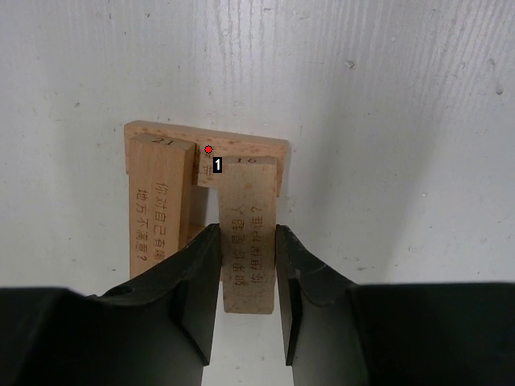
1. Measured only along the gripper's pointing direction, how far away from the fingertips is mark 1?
Approximately 24 millimeters
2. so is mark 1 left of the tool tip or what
Yep
